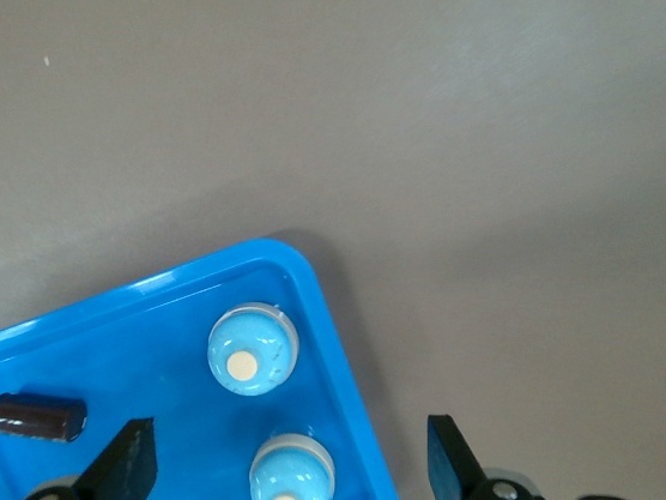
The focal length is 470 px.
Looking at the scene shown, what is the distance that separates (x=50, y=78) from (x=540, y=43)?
33.5cm

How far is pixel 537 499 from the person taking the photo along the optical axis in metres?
0.10

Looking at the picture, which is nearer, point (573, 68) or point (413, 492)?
point (573, 68)

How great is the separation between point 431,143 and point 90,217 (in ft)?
0.82

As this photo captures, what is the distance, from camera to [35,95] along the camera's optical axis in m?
0.33

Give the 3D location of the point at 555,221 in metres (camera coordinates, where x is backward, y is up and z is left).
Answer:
(-0.317, 0.019, -0.151)

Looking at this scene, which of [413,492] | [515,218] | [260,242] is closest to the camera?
[260,242]

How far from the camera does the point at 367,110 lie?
1.030 ft

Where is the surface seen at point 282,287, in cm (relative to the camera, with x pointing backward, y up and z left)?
(-32.8, -2.6, 3.6)

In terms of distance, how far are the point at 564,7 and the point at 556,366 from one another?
241 mm

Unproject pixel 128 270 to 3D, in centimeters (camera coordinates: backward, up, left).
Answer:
(-34.1, -1.5, 15.2)

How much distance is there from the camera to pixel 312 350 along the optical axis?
0.34 metres

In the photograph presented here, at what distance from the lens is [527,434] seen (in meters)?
0.34

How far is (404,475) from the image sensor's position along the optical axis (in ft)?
1.16

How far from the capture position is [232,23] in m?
0.31

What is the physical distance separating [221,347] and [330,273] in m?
0.09

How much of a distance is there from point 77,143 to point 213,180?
0.340 ft

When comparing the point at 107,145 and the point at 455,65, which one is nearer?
the point at 455,65

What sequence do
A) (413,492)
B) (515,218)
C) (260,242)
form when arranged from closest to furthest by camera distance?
(260,242)
(515,218)
(413,492)

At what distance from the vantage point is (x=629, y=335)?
32.7cm

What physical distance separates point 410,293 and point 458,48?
16.7 centimetres

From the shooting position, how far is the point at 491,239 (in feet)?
1.06

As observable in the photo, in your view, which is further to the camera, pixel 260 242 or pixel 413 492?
pixel 413 492
